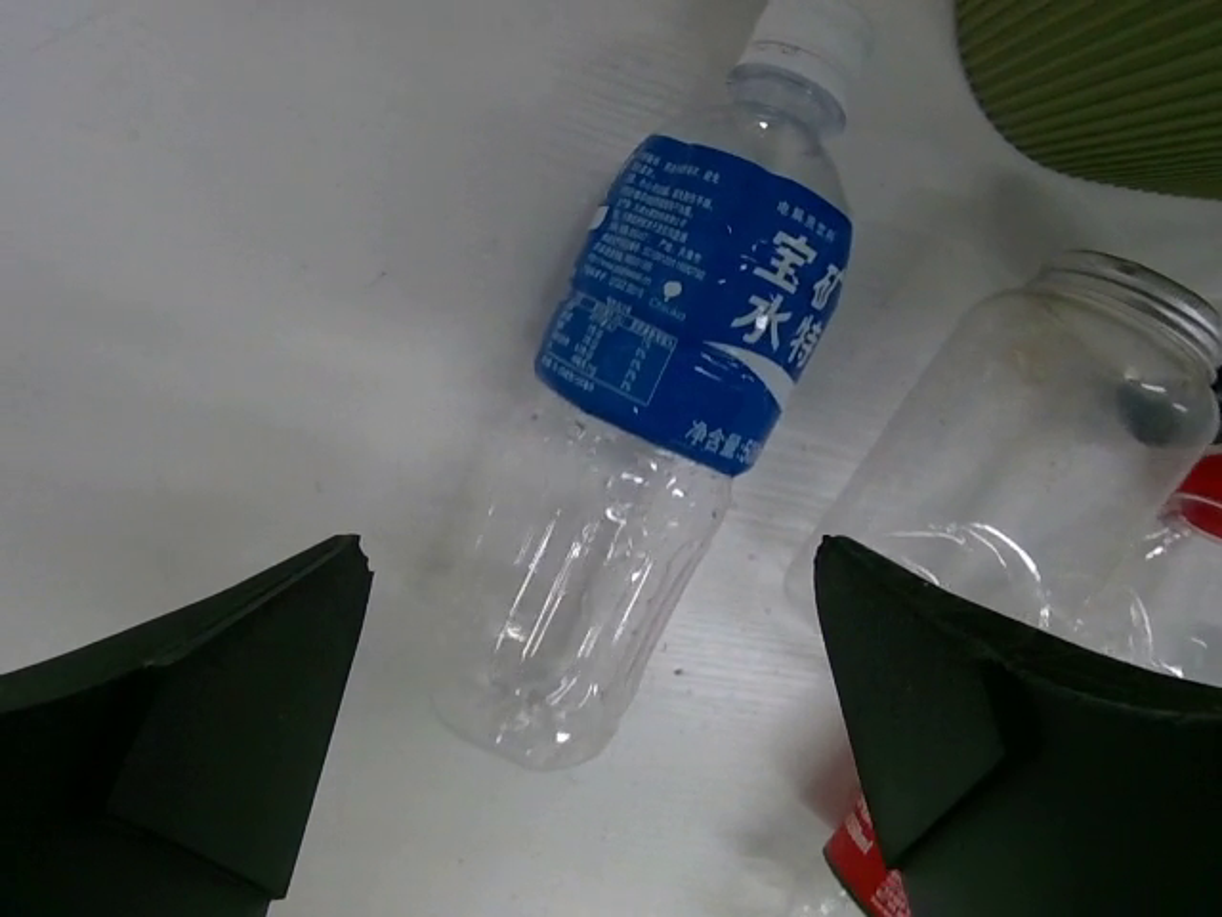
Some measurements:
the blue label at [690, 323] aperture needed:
63 mm
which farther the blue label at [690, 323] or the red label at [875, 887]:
the red label
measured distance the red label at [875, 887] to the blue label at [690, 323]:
185 mm
